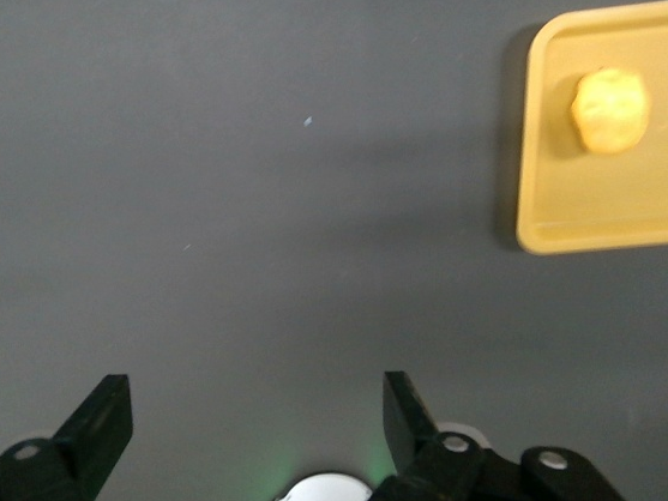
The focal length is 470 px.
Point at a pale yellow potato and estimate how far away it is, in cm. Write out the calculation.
Position in the image: (611, 106)
Edges: (610, 68), (610, 152)
Size in pixels = 152 - 68 = 84 px
Real size ~ 8.6 cm
Distance = focal length * real size / size in pixels = 470 * 8.6 / 84 = 48.1 cm
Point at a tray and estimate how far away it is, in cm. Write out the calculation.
Position in the image: (584, 200)
Edges: (592, 10), (592, 249)
Size in pixels = 249 - 10 = 239 px
Real size ~ 26.7 cm
Distance = focal length * real size / size in pixels = 470 * 26.7 / 239 = 52.5 cm
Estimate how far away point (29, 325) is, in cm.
64.6
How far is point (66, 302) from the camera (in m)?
0.631
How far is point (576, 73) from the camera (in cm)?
50.3
